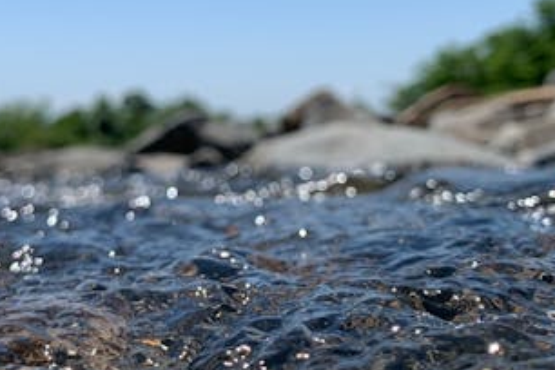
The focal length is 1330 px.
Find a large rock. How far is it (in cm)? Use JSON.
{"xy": [367, 149], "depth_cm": 348.2}
